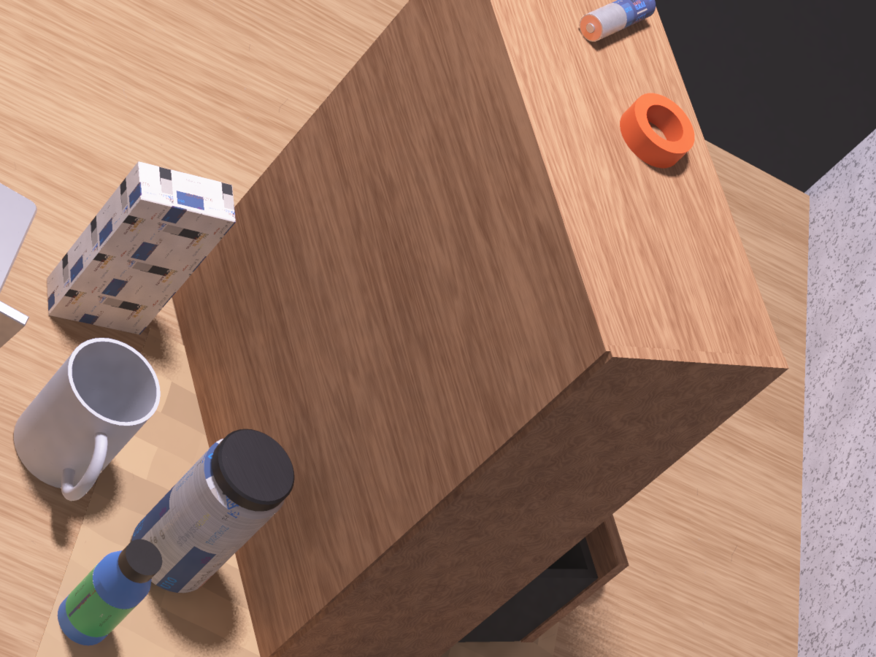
**Question:** Tell me the width of the roll of tape at x=648, y=139 in the real world. Round it. Write numbers in words.
**Answer:** Five centimetres

**Question:** In the real world, how wide is the box at x=140, y=248? Round it. Write numbers in words.
**Answer:** Nine centimetres

**Question:** Determine the physical width of the bottle at x=109, y=593. Round it. Write numbers in words.
**Answer:** Four centimetres

